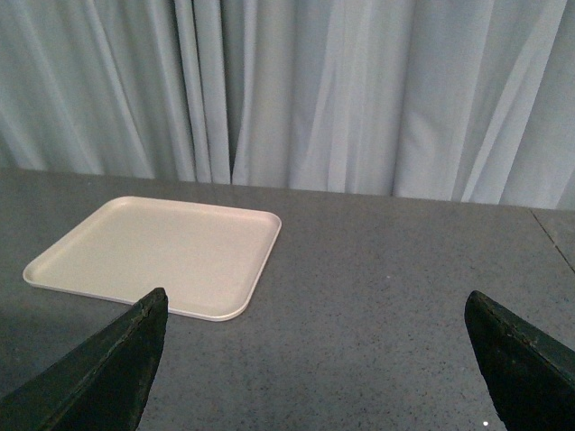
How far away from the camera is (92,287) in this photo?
0.457 metres

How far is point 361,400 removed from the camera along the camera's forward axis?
0.323 meters

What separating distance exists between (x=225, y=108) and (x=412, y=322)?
449mm

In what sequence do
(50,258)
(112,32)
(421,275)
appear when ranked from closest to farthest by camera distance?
(421,275) < (50,258) < (112,32)

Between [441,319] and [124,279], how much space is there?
0.395 meters

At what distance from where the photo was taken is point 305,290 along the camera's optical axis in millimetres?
446

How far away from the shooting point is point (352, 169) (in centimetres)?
64.2

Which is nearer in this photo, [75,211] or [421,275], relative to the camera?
[421,275]

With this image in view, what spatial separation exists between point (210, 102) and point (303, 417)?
503 mm

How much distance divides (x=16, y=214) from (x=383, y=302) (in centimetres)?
62.2

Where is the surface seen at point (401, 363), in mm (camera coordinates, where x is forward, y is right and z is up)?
(356, 114, -149)

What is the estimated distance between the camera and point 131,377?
0.079 m

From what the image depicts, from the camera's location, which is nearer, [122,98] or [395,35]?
[395,35]

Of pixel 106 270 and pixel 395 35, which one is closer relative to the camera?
pixel 106 270

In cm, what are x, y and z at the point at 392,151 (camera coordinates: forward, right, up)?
(62.3, 18.1, 11.2)

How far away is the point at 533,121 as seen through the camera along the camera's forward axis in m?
0.525

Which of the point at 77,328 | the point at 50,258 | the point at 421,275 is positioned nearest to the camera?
the point at 77,328

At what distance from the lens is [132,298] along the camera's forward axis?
0.439 metres

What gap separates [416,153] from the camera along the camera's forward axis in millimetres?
586

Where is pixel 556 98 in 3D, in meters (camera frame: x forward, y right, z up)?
(0.497, 0.374, 0.163)

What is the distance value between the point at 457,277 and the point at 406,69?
0.310 m

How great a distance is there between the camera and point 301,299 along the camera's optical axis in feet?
1.422

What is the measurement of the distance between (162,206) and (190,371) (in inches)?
13.58
